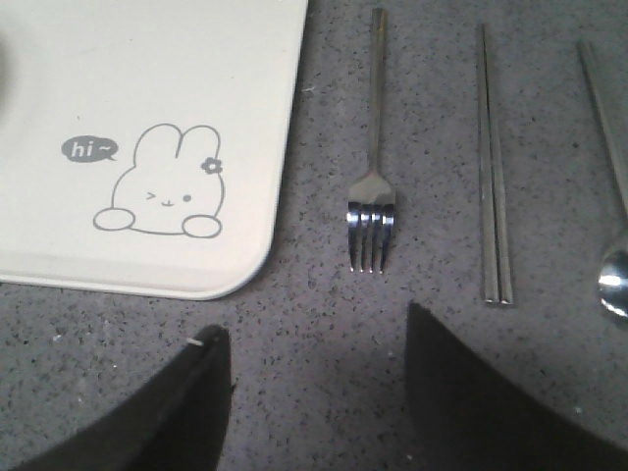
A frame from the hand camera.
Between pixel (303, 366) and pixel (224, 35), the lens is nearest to pixel (303, 366).
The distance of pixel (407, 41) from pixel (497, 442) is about 11.3 inches.
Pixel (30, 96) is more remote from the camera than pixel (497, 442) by 9.0 inches.
